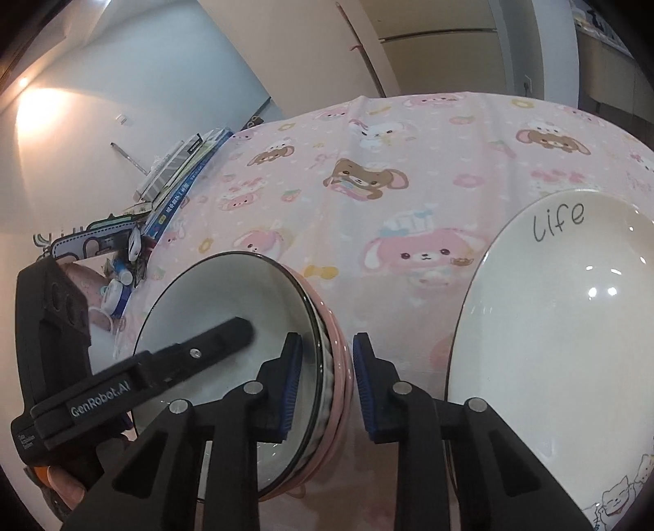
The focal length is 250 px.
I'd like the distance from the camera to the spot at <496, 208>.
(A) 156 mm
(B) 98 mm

(A)

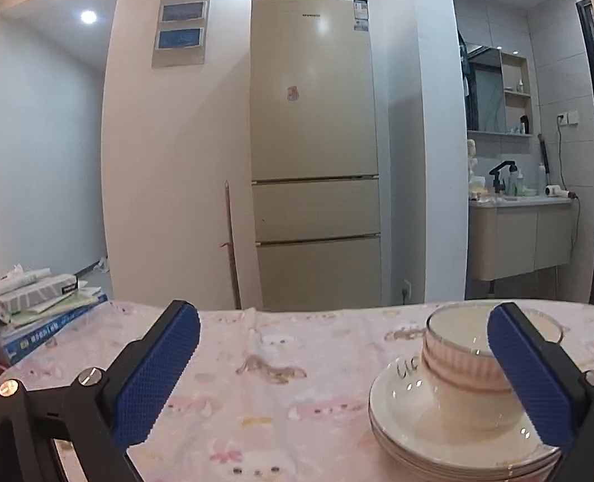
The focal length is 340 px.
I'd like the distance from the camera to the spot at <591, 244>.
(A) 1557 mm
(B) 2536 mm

(A)

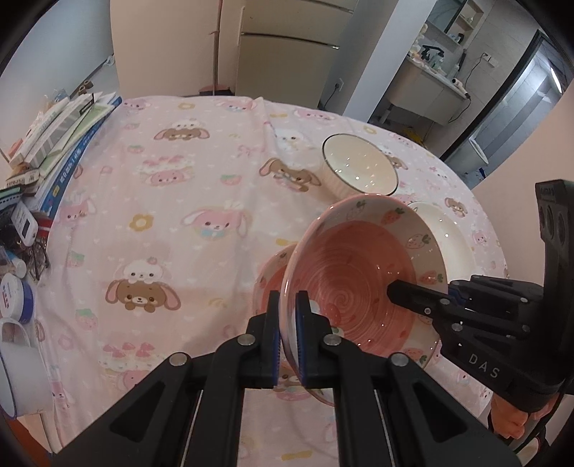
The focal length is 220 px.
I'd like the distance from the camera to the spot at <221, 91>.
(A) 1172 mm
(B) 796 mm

(A)

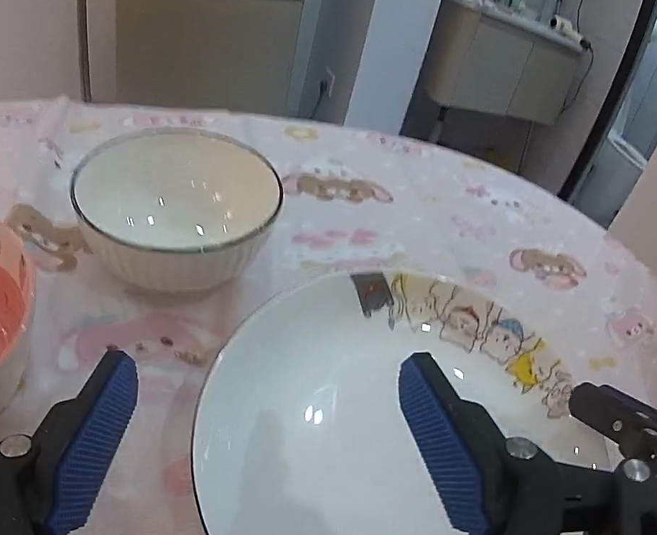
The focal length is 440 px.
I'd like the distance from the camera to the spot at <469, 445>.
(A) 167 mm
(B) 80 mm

(B)

